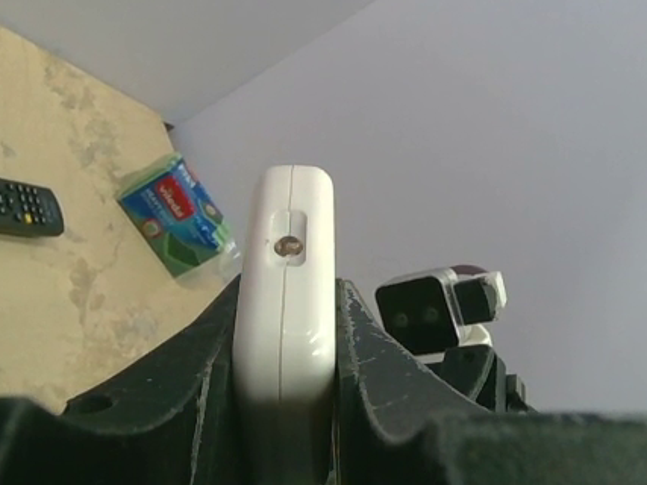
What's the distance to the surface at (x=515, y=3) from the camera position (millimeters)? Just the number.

803

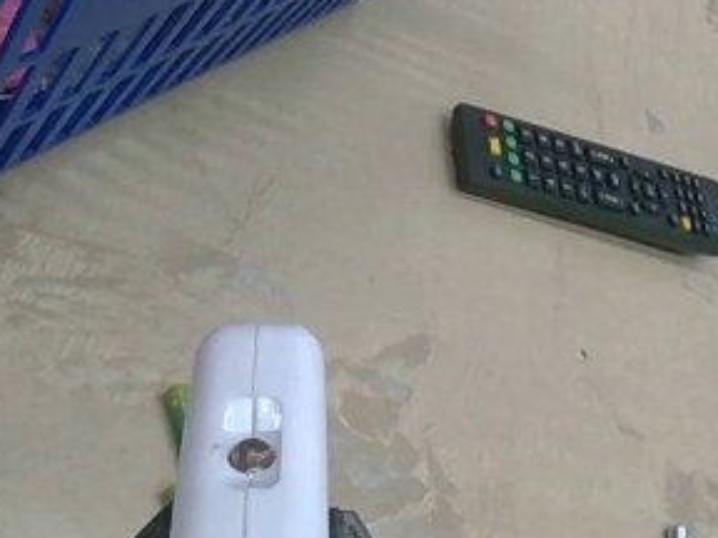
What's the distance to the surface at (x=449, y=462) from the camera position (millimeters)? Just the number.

405

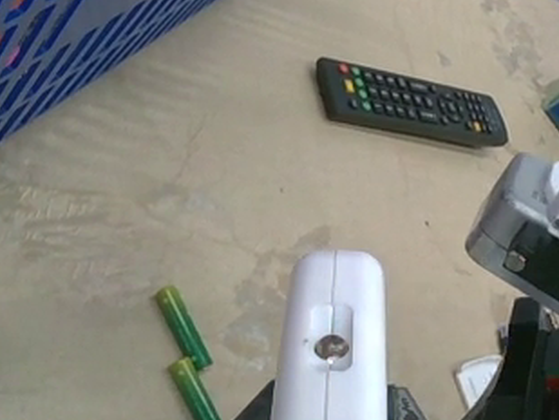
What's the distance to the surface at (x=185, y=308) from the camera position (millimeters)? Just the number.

354

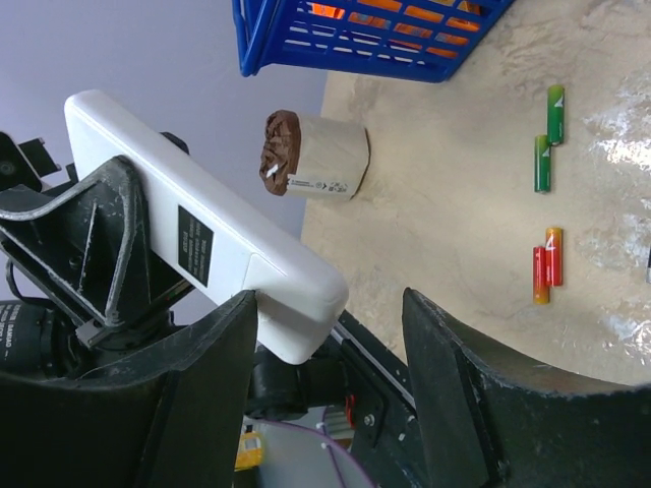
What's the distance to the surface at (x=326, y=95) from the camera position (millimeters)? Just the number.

677

